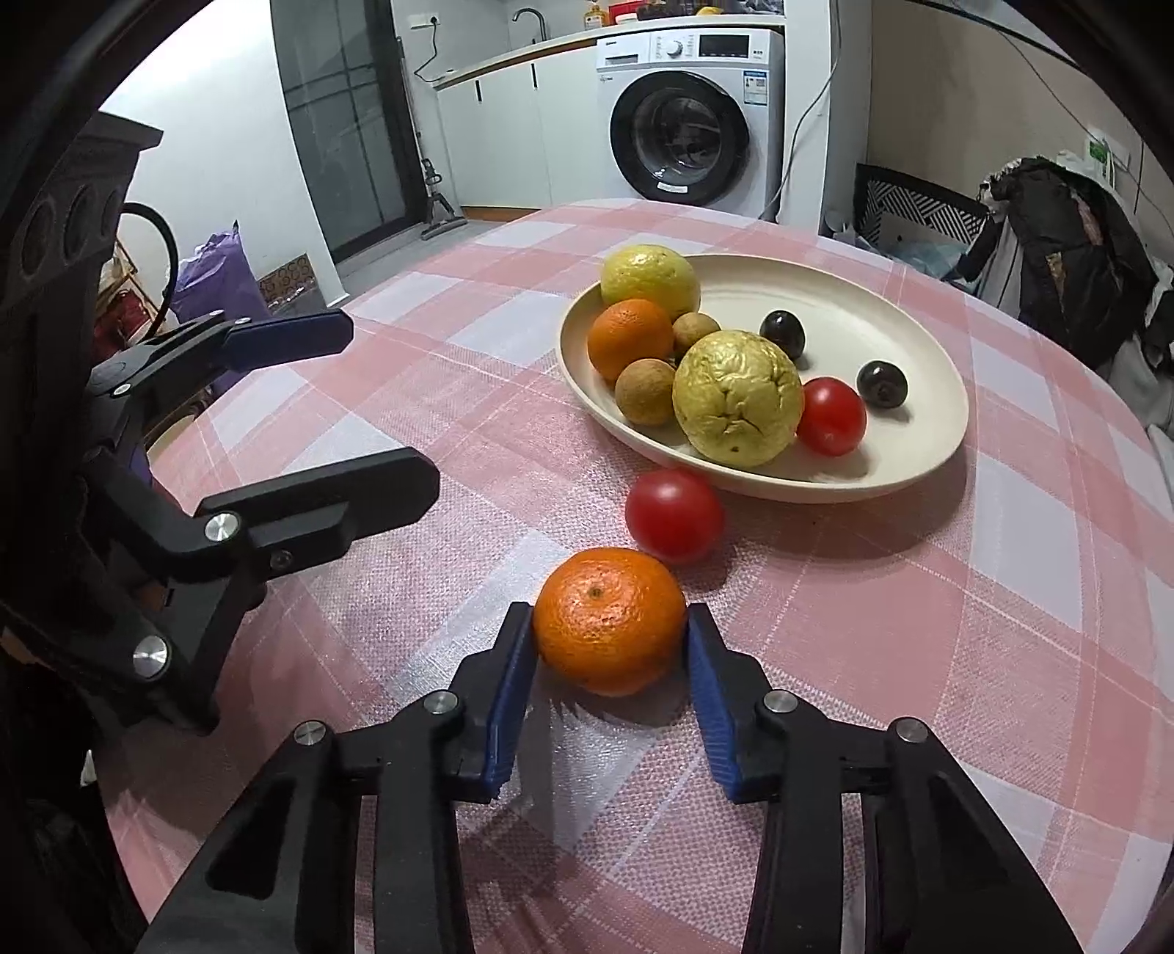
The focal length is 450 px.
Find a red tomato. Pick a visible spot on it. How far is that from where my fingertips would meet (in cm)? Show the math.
Where the fingertips would meet: at (609, 632), depth ≈ 12.9 cm
Red tomato: at (676, 514), depth ≈ 12.7 cm
Ahead = object depth - fingertip depth = 12.7 - 12.9 = -0.2 cm
Right of the fingertips ≈ 1.9 cm
Down from the fingertips ≈ -3.5 cm
Distance = sqrt(ahead^2 + right^2 + down^2) = sqrt((-0.2)^2 + 1.9^2 + (-3.5)^2) = 4.0 cm
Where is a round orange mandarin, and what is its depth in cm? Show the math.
Pixel: (610, 621)
Edges: (533, 613), (683, 629)
Size in the image = sqrt((683 - 533)^2 + (629 - 613)^2) = 151 px
Physical size ≈ 3.8 cm
Depth = focal length * physical size / size in the image = 450 * 3.8 / 151 = 11.3 cm
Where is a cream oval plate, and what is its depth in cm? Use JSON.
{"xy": [932, 441], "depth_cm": 15.3}
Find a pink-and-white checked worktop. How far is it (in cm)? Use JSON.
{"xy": [918, 624], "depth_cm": 11.8}
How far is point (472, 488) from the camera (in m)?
0.171
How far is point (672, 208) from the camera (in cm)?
41.1
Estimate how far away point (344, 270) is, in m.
1.702
